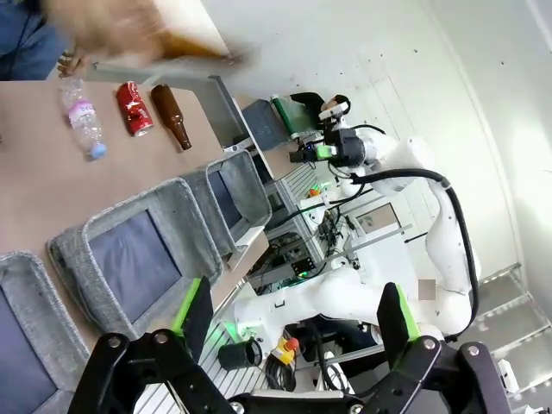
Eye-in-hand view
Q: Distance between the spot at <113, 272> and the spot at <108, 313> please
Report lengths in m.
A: 0.12 metres
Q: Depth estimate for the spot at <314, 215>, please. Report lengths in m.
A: 2.00 metres
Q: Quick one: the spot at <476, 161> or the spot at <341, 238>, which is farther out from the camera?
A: the spot at <476, 161>
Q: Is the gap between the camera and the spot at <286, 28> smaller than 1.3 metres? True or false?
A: false
